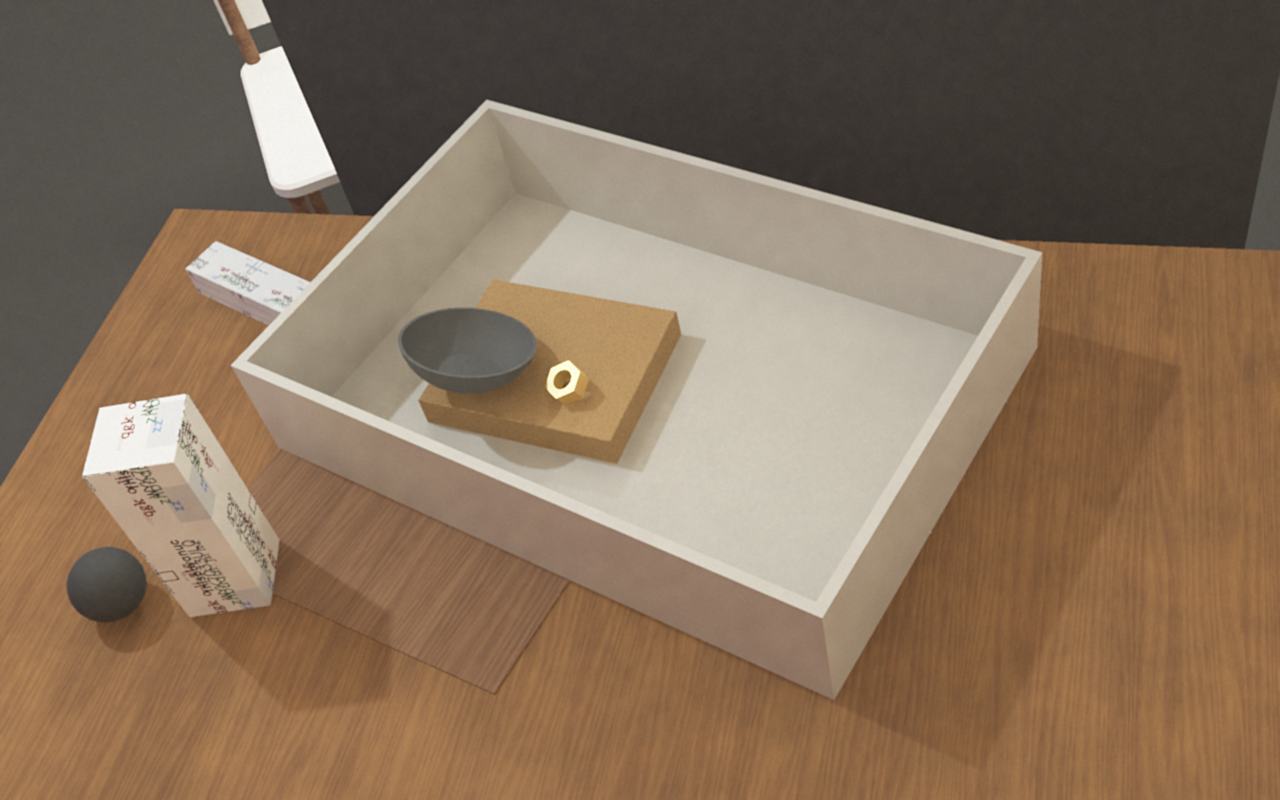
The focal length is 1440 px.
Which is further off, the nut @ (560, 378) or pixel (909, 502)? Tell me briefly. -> The nut @ (560, 378), by depth.
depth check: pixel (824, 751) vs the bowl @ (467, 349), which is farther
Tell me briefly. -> The bowl @ (467, 349) is further away.
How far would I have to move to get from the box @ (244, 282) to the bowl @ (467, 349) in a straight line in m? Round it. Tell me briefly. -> 0.3 m or so.
